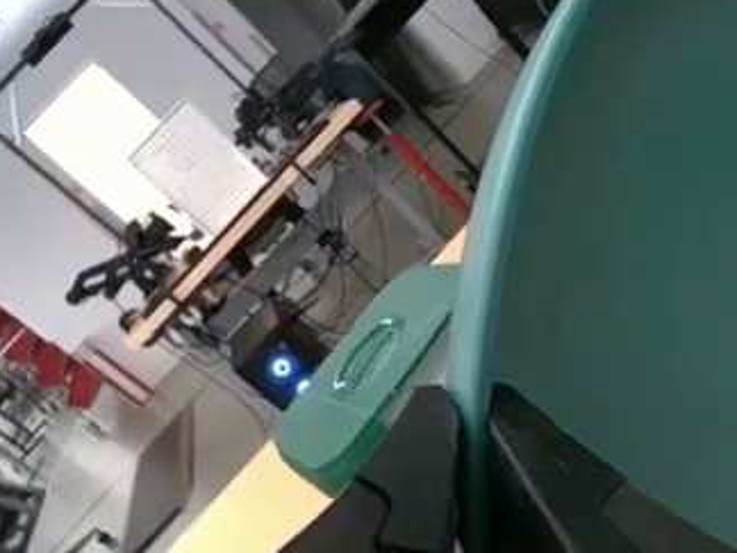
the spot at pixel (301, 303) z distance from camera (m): 3.3
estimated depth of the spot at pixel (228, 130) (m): 3.4
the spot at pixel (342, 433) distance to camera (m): 0.4
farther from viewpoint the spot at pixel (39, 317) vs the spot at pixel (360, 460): spot at pixel (39, 317)
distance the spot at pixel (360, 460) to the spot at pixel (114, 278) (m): 3.0
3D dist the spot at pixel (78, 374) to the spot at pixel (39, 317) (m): 0.5
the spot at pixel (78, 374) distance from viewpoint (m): 5.2
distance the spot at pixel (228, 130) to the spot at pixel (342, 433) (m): 3.1
